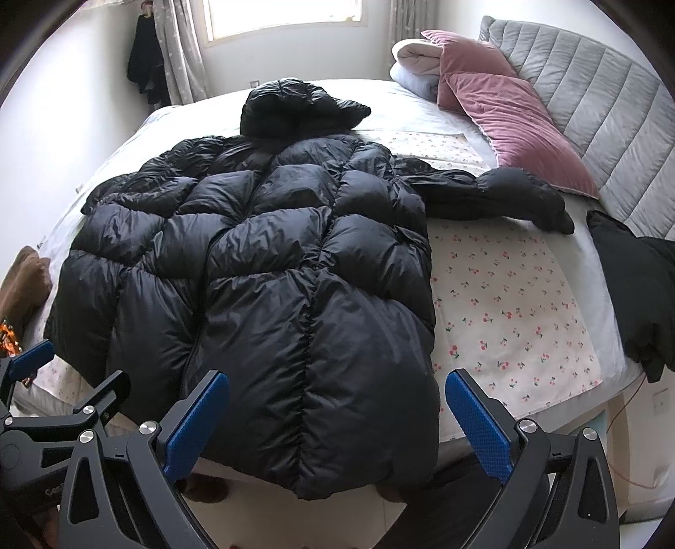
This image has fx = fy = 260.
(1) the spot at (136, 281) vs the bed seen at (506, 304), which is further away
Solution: the bed seen at (506, 304)
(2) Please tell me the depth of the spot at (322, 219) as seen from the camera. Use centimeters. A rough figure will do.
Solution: approximately 30 centimeters
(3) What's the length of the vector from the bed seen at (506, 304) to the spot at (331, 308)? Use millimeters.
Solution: approximately 298 millimeters
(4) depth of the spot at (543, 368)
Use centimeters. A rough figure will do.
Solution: approximately 28 centimeters
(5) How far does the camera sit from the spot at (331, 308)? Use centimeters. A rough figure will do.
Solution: approximately 21 centimeters
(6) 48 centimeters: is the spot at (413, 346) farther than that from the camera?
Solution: no
